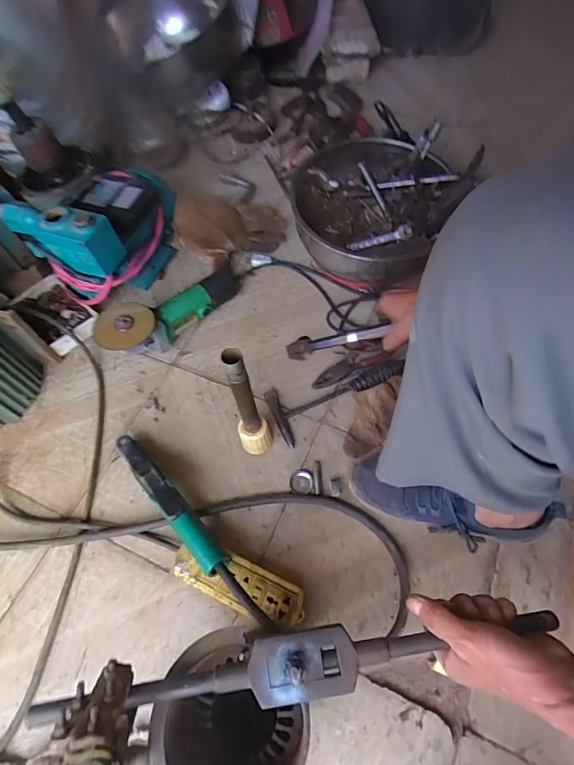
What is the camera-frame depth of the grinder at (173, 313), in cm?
75.5
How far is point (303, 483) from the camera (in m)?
0.62
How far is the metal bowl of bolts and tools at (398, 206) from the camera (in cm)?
78.0
